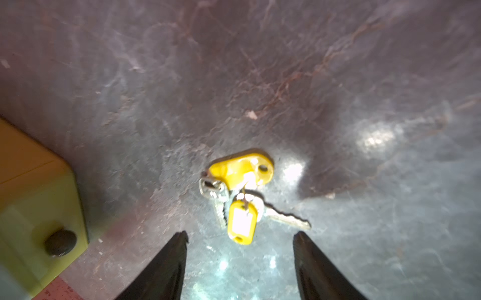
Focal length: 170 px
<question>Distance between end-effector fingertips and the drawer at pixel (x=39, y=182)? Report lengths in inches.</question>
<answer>8.5 in</answer>
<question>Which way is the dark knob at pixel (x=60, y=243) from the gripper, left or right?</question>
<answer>Left</answer>
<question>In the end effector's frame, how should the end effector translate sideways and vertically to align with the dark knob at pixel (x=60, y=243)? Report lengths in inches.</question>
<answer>Left by 8.6 in and down by 4.1 in</answer>
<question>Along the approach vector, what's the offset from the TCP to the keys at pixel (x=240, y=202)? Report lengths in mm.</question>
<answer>31 mm</answer>
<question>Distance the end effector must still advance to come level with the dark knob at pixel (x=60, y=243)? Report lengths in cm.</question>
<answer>7.2 cm</answer>
